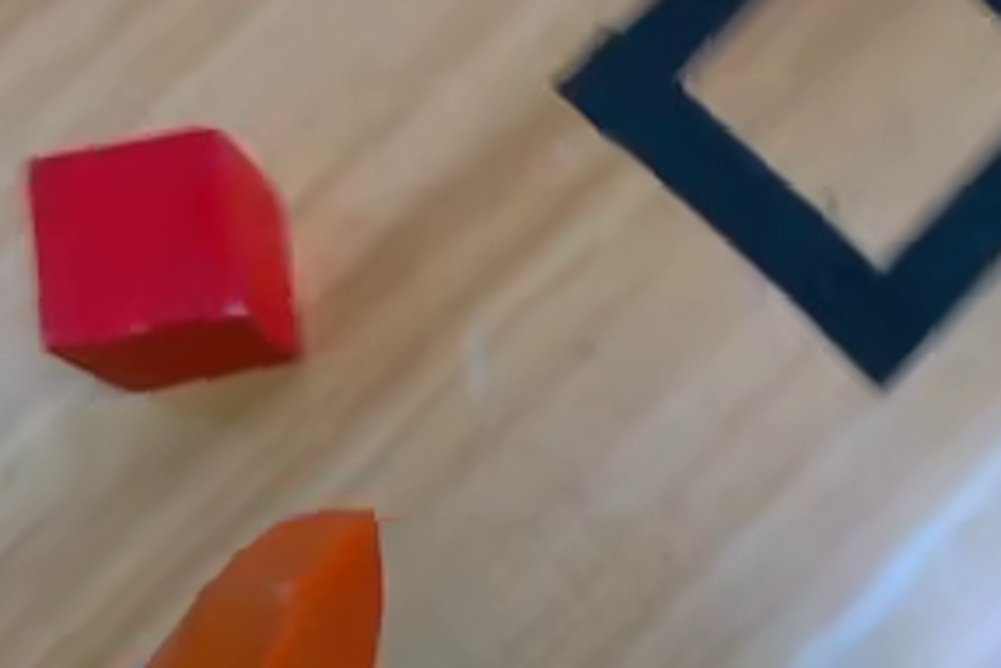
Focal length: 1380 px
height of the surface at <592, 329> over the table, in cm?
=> approx. 0.0 centimetres
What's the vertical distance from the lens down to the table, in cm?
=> approx. 29.6 centimetres
